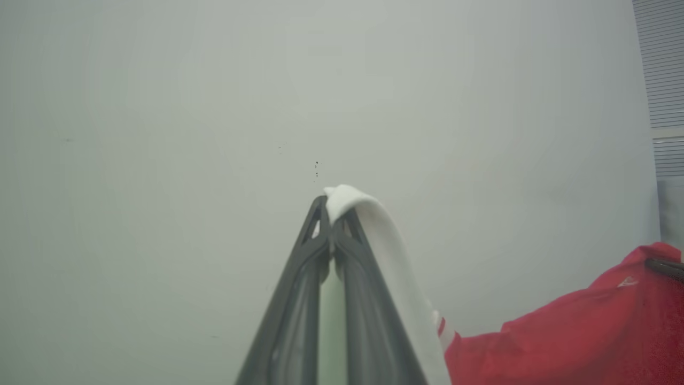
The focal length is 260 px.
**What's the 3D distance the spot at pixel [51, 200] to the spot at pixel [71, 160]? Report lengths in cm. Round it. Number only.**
9

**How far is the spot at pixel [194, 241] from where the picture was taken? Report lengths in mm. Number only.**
537

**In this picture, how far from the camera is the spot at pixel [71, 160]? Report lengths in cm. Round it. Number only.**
51

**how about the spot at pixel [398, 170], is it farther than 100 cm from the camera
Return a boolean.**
false

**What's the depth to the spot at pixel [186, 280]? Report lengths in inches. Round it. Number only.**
21

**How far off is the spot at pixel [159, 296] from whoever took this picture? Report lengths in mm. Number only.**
510

